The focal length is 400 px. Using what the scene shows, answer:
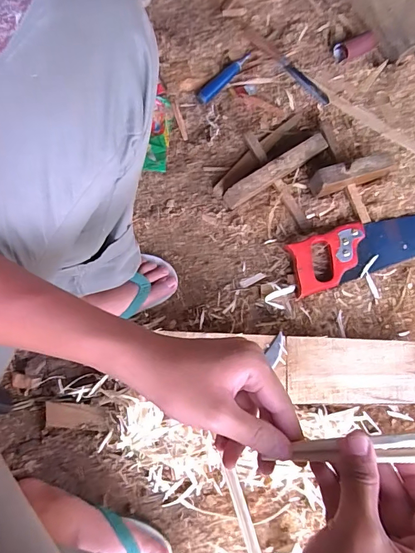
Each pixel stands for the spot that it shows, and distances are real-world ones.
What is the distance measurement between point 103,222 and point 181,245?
0.294 metres

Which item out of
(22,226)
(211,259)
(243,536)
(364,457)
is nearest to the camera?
(364,457)

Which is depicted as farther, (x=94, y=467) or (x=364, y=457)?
(x=94, y=467)

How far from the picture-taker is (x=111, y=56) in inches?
10.99

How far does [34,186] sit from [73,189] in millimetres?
30

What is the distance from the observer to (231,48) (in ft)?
2.524

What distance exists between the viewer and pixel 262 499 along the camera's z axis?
0.574 m

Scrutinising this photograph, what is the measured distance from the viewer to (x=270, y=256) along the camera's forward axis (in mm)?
686

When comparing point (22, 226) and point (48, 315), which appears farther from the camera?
point (22, 226)

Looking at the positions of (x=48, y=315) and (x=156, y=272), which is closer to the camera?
(x=48, y=315)

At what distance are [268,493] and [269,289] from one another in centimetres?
30.1

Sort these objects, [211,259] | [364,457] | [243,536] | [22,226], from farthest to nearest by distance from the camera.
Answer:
[211,259], [243,536], [22,226], [364,457]

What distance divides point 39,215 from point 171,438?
0.407 m

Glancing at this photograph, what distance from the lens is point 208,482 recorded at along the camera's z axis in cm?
59.8

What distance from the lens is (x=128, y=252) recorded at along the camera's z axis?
509mm

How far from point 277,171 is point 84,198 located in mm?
415

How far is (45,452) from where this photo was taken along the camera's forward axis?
2.000ft

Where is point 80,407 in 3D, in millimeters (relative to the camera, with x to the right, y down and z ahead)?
(-195, 201, 604)

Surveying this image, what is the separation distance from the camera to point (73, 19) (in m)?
0.266

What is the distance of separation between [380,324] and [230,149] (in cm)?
39.2

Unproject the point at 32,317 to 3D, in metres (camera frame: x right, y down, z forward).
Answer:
(-0.124, 0.029, 0.277)

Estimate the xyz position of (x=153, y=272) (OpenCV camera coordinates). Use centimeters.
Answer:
(-9.1, -0.6, 65.8)

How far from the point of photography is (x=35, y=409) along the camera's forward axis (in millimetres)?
619
